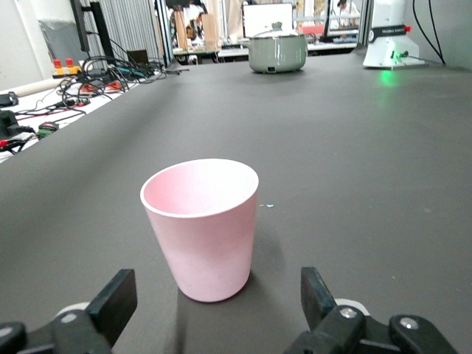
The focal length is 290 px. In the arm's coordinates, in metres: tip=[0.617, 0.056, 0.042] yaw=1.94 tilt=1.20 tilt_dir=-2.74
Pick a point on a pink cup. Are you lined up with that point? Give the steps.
Pink cup: pixel (200, 202)
Going straight down, the gripper lands at: (227, 329)
Gap right in the picture ≈ -0.018 m
Gap up in the picture ≈ 0.073 m
Picture right, in the arm's axes = (cos(yaw), sin(yaw)) = (cos(1.94), sin(1.94)) = (-0.361, 0.933)
Picture up, in the arm's axes = (-sin(yaw), cos(yaw)) = (-0.933, -0.361)
Move = gap right × picture right + gap up × picture up = -0.018 × (-0.361, 0.933) + 0.073 × (-0.933, -0.361) = (-0.062, -0.043) m
Goal = tip + move = (0.617, 0.056) + (-0.062, -0.043) = (0.555, 0.013) m
Distance to move = √((-0.062)² + (-0.043)²) = 0.075 m
Lined up (within 0.02 m)? 0.075 ≥ 0.02, so no
